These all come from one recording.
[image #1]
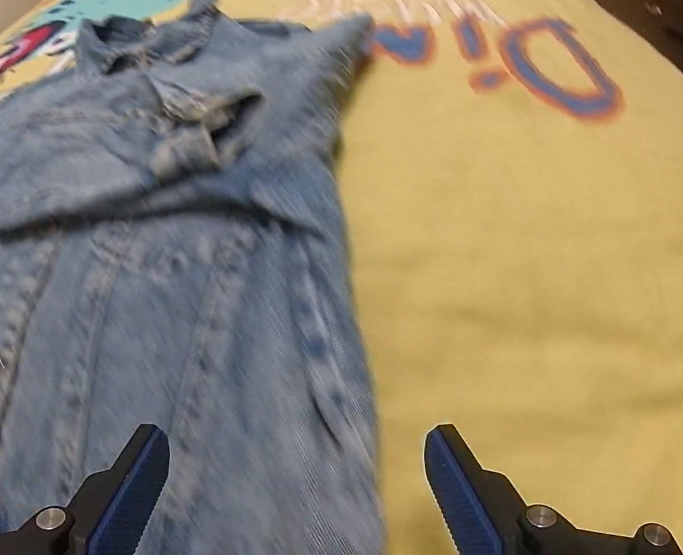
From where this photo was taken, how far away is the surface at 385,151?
10.3 inches
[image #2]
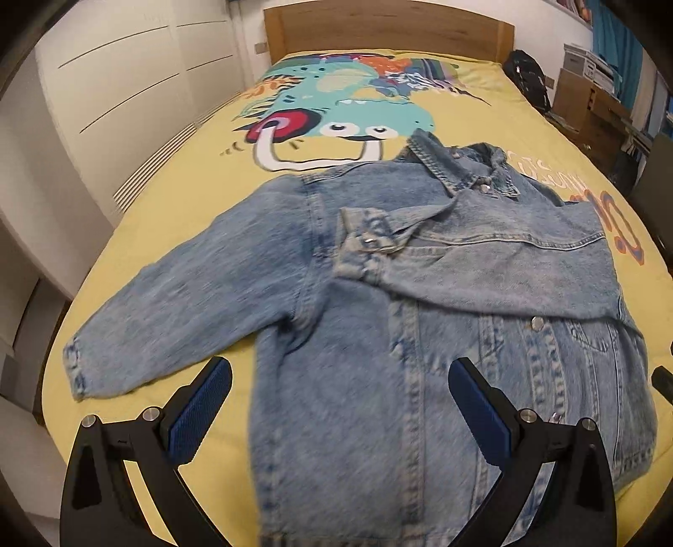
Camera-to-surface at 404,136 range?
17.2 inches
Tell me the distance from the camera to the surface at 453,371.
4.2 inches
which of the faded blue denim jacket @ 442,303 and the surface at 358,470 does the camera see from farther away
the faded blue denim jacket @ 442,303
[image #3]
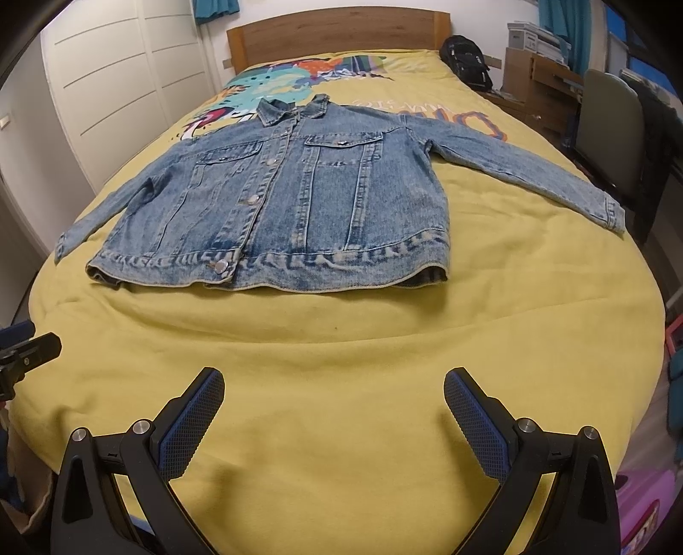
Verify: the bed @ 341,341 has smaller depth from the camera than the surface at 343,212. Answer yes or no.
yes
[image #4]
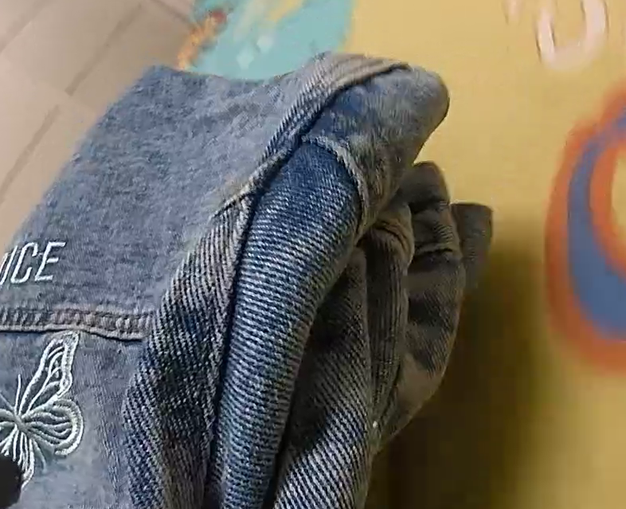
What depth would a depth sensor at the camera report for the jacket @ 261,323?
3.2 inches
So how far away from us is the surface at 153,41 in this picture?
63.4 inches
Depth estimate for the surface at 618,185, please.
6.0 inches
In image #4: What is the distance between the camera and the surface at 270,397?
3.1 inches
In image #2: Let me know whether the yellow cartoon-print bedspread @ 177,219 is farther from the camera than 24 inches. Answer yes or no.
no
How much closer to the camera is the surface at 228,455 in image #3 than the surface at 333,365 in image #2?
2.4 inches
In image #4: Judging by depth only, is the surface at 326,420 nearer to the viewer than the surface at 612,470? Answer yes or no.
yes
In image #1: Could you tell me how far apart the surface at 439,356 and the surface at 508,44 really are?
13.7 inches
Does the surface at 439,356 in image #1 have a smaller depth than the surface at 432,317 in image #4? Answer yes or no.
no
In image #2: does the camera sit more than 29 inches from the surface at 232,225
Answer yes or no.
no
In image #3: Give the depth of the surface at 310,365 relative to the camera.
8.0 inches
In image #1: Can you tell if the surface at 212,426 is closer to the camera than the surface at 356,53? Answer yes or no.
yes
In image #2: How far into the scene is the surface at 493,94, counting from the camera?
30.3 inches
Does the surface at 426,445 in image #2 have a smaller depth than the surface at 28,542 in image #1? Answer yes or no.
no
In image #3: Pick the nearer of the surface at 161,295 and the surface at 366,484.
the surface at 366,484
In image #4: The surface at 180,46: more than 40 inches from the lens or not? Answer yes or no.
yes
